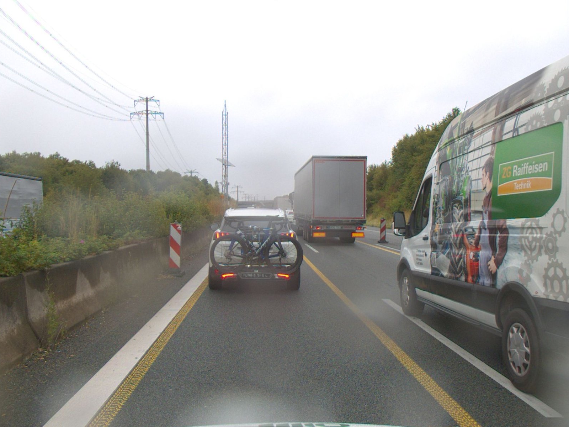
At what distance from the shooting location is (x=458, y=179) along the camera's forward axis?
6.72 meters

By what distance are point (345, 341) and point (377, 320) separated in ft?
4.85

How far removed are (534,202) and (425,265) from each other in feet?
10.7

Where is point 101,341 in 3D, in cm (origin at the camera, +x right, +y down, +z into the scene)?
(-215, 144, 672)

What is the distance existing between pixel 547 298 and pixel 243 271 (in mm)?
5905

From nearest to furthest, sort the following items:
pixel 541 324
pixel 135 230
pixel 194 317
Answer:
pixel 541 324, pixel 194 317, pixel 135 230

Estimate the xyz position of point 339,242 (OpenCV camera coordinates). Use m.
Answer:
(2.74, 1.39, 28.87)

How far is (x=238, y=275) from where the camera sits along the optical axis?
9872 millimetres

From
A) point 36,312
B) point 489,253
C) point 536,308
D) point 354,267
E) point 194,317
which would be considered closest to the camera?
point 536,308

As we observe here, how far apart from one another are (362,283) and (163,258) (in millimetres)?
4829

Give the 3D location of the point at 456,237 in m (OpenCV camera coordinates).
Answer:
(2.00, 0.26, 6.73)

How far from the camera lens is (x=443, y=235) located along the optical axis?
23.7 ft

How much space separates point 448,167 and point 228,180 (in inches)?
2137

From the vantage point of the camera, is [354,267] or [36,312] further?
[354,267]

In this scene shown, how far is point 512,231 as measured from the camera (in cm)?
527

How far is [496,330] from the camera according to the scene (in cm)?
573

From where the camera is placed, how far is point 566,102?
4.56m

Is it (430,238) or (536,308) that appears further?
(430,238)

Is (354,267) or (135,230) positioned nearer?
(135,230)

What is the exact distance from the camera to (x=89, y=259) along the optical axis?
8.50 metres

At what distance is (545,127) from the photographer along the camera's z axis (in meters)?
4.82

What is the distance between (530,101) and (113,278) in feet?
23.5

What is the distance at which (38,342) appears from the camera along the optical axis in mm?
6064
